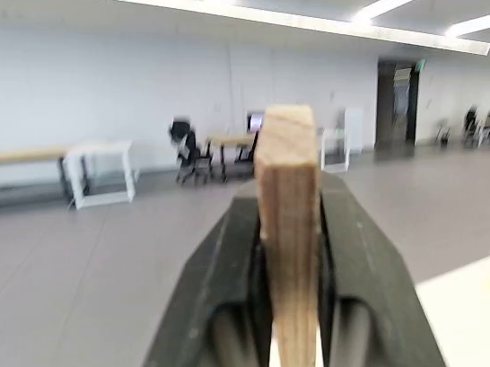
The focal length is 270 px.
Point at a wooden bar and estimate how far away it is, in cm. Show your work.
Location: (285, 264)
Edges: (262, 240), (317, 237)
Span in the image = √((317 - 262)² + (240 - 237)²) = 55 px
Physical span ≈ 1.3 cm
Depth = focal length × physical span / span in the image = 270 × 1.3 / 55 = 6.4 cm
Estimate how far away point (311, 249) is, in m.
0.067
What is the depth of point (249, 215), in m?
0.072
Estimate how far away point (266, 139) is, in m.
0.067
